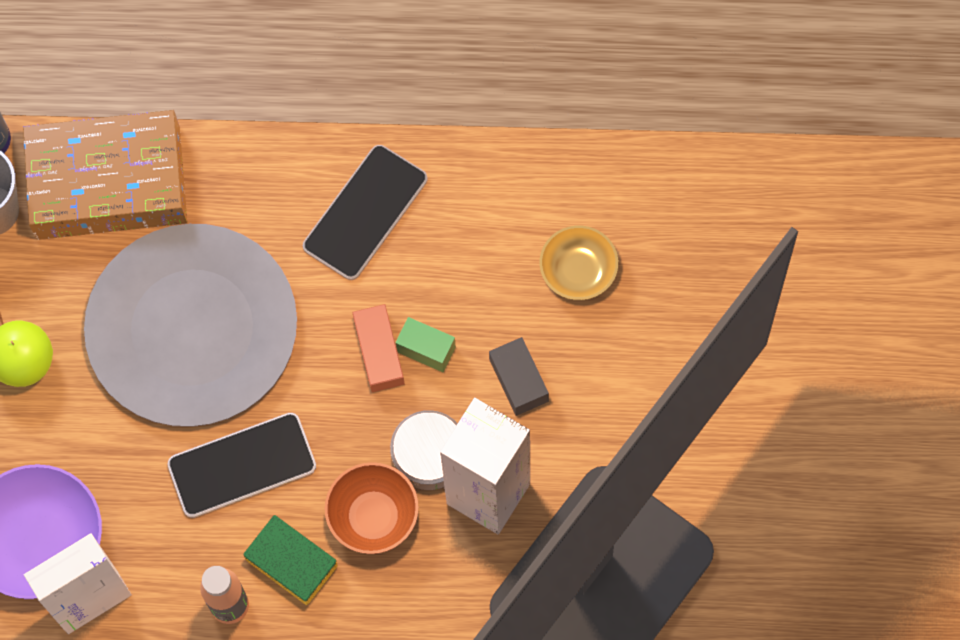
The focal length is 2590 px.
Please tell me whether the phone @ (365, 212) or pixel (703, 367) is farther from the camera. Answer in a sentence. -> Of the phone @ (365, 212) and pixel (703, 367), the camera is farther from the phone @ (365, 212).
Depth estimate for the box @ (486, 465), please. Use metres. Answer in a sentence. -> From the viewpoint of this photo, the box @ (486, 465) is 2.67 m away.
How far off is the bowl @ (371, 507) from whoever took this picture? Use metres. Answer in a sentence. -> Measured from the camera, the bowl @ (371, 507) is 2.88 m away.
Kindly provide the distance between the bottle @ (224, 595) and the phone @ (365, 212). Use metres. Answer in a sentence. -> The distance separating the bottle @ (224, 595) and the phone @ (365, 212) is roughly 0.50 m.
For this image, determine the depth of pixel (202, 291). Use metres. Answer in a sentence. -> Pixel (202, 291) appears at a camera distance of 2.97 m.
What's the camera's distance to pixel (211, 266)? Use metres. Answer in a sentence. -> From where the picture was taken, pixel (211, 266) is about 2.97 m away.
